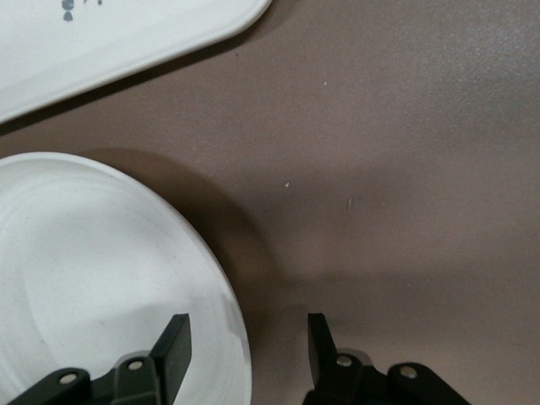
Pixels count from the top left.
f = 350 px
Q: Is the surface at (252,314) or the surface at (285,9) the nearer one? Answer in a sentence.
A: The surface at (285,9) is the nearer one.
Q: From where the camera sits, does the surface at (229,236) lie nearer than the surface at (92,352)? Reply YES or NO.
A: YES
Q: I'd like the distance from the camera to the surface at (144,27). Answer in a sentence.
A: The surface at (144,27) sits about 15.8 cm away.
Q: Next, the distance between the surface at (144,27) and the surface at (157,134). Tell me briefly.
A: Around 4.9 cm, point to point.
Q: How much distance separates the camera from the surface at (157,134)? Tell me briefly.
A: Around 17.1 cm.
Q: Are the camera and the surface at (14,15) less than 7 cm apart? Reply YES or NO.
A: NO
